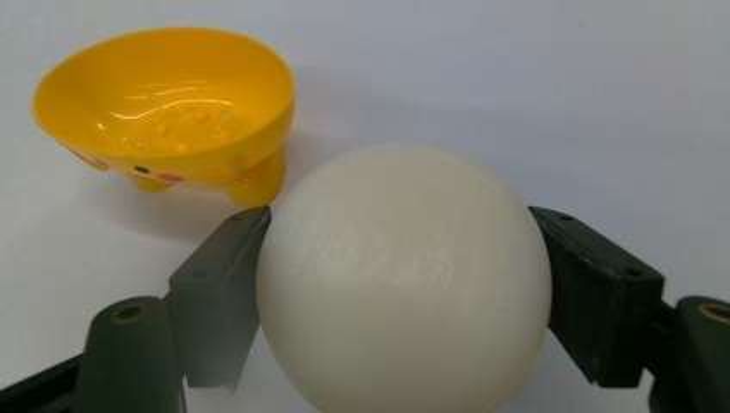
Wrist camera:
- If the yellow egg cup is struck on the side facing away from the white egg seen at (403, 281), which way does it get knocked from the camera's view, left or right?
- right
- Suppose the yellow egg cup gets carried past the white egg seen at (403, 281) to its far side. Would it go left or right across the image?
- right
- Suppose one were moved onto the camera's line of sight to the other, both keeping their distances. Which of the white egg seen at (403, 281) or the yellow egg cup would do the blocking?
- the white egg
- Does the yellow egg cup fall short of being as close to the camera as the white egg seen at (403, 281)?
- yes
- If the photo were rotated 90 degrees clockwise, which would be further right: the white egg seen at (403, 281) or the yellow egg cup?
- the yellow egg cup
